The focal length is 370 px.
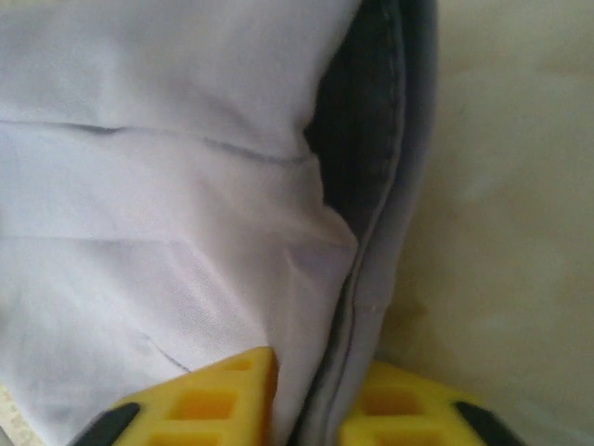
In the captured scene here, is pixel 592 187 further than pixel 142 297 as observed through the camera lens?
No

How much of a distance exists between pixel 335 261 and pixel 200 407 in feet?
0.127

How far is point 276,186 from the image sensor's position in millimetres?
83

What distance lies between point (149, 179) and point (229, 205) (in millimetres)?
36

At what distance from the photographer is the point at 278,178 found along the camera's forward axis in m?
0.082

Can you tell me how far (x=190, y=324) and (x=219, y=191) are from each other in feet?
0.154

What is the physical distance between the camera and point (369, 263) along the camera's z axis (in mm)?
70

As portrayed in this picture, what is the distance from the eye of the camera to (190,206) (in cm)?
10.7

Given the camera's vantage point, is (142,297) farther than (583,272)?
Yes

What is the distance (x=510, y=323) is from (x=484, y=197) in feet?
0.079

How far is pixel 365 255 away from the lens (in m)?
0.070

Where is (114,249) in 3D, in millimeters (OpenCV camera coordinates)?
(-69, 8, 137)

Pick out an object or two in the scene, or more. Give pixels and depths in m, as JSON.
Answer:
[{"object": "mottled beige table", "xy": [520, 186], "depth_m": 0.060}, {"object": "plain grey-lavender cloth skirt", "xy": [175, 186], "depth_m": 0.109}]

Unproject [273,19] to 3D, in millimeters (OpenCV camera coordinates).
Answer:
(-5, -44, 77)

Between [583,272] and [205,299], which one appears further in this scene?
[205,299]

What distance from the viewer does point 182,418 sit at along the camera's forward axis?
6.3 cm

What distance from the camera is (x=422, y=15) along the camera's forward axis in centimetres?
6.2

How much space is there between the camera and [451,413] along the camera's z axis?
6.0 cm
